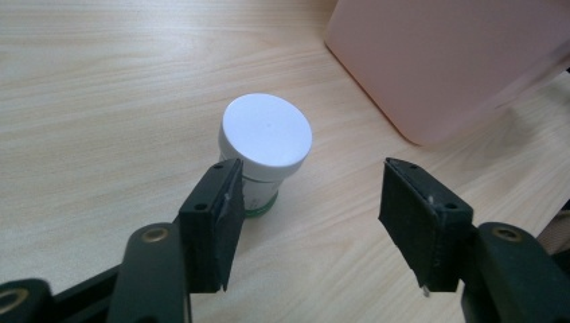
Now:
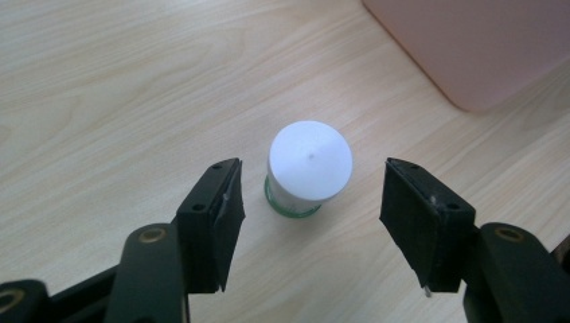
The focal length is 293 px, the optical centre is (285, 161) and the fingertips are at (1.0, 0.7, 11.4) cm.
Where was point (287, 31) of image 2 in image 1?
[253, 49]
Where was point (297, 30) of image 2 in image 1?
[264, 51]
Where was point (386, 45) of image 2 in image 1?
[344, 80]
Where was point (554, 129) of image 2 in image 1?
[487, 173]
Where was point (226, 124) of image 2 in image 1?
[177, 113]
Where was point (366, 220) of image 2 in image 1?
[319, 229]
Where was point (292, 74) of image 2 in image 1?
[254, 84]
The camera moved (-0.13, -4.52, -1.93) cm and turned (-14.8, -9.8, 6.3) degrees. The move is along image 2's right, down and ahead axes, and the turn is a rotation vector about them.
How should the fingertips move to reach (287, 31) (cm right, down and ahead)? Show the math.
In image 1: (253, 49)
Lens distortion: small
Without the rotation = (253, 49) rotated by (14.8, 9.8, -6.3) degrees = (284, -46)
Disparity in y = -46 - 31 = -77 px
Pixels from centre = -46 - 161 = -207 px
Depth = (focal length * move down - pixels from centre * move ahead) / disparity = (293 * (-4.52) - (-207) * (-1.93)) / (-77) = (-1324.36 - 399.51) / (-77) = -1723.87 / (-77) = 22.4 cm
Right of the camera = (x - centre x) * depth / focal length = (287 - 285) * 22.4 / 293 = 0.2 cm
Down from the camera = (y - centre y) * depth / focal length = (31 - 161) * 22.4 / 293 = -9.9 cm
From the fingertips = (right, down, depth) - fingertips = (0.2, -9.9, 22.4) - (1.0, 0.7, 11.4) = (-0.8, -10.6, 11.0) cm
Between the fingers? no
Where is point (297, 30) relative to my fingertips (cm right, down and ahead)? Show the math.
In image 1: (264, 51)
Lens distortion: small
Without the rotation = (264, 51) rotated by (14.8, 9.8, -6.3) degrees = (297, -46)
Disparity in y = -46 - 30 = -76 px
Pixels from centre = -46 - 161 = -207 px
Depth = (focal length * move down - pixels from centre * move ahead) / disparity = (293 * (-4.52) - (-207) * (-1.93)) / (-76) = (-1324.36 - 399.51) / (-76) = -1723.87 / (-76) = 22.7 cm
Right of the camera = (x - centre x) * depth / focal length = (297 - 285) * 22.7 / 293 = 0.9 cm
Down from the camera = (y - centre y) * depth / focal length = (30 - 161) * 22.7 / 293 = -10.1 cm
From the fingertips = (right, down, depth) - fingertips = (0.9, -10.1, 22.7) - (1.0, 0.7, 11.4) = (-0.1, -10.8, 11.3) cm
Between the fingers? no
